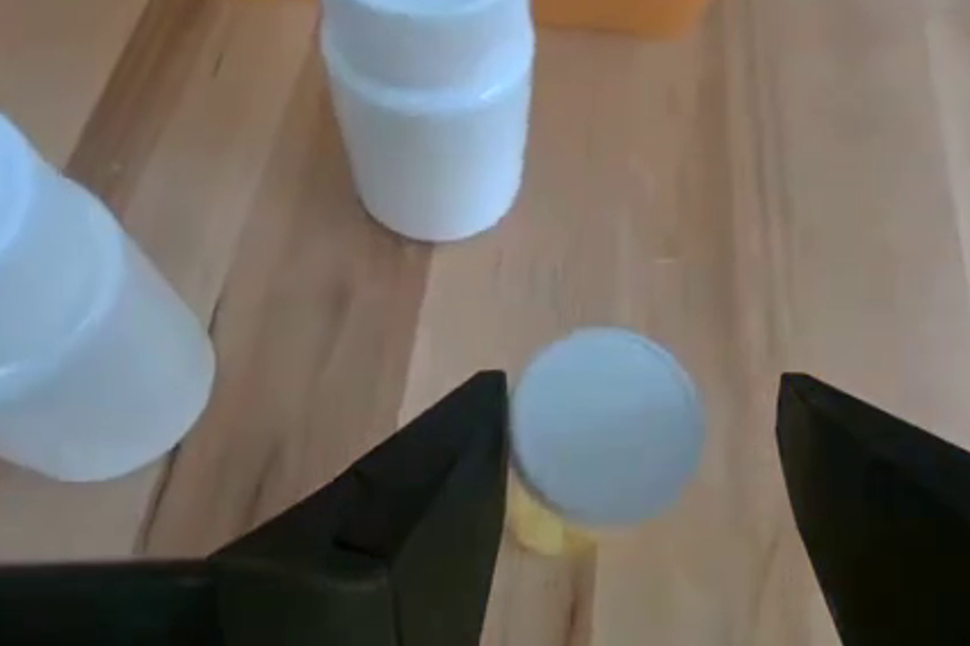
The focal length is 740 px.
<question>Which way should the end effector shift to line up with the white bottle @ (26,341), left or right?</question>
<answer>left</answer>
